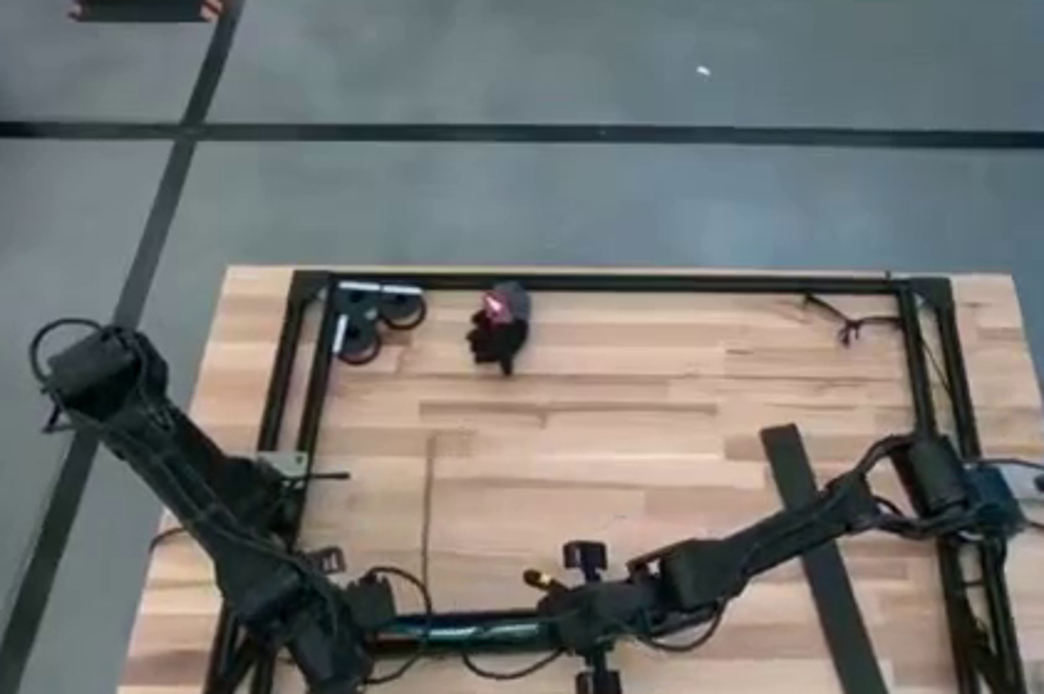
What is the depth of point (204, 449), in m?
0.83
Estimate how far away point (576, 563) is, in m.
0.92
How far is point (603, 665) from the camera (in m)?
0.89
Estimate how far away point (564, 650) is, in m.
0.83
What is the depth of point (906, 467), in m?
0.72
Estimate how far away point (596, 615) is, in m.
0.76
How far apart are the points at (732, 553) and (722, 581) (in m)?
0.03
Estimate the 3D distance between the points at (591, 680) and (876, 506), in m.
0.37
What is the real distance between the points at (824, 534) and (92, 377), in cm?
66.7
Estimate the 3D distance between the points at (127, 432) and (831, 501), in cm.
61.5
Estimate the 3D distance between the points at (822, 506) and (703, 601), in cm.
15.0
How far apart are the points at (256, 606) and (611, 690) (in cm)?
38.2
